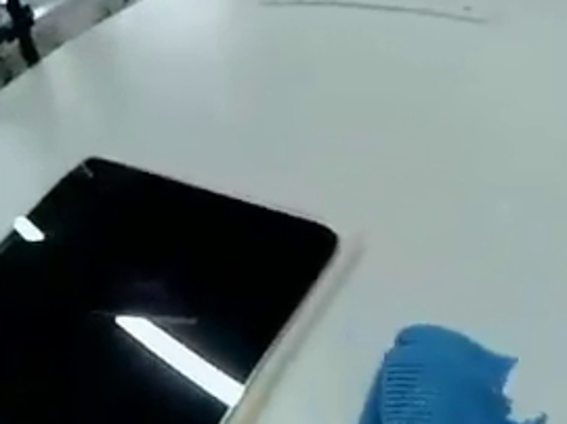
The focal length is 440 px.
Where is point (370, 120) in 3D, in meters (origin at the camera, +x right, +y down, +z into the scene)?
(0.049, -0.055, 0.258)

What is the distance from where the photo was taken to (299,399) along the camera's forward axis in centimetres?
14.0

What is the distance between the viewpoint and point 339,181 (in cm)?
22.0

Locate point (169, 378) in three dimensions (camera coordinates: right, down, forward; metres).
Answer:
(-0.045, 0.059, 0.154)

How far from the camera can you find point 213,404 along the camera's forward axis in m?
0.142

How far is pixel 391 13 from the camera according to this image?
419 millimetres

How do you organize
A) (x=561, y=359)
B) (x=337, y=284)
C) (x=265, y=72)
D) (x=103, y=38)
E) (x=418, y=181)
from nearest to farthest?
1. (x=561, y=359)
2. (x=337, y=284)
3. (x=418, y=181)
4. (x=265, y=72)
5. (x=103, y=38)

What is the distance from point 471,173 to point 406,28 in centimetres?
23.1

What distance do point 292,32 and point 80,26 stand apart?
465.8 cm

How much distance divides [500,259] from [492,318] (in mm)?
30

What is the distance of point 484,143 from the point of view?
8.73 inches

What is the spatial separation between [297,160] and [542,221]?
130 millimetres

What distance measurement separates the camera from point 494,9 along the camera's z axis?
0.405m

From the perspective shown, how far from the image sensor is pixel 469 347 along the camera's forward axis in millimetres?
108

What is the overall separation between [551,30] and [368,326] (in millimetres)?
367

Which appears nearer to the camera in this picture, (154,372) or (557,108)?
(154,372)

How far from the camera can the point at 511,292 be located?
0.488ft

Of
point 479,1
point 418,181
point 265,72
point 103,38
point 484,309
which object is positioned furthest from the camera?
point 103,38

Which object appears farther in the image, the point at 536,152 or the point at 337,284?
the point at 536,152

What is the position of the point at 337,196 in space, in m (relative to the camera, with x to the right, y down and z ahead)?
(0.025, -0.007, 0.211)

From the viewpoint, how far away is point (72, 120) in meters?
0.393

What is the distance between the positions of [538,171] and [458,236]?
0.217 feet

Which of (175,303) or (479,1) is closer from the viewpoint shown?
(175,303)
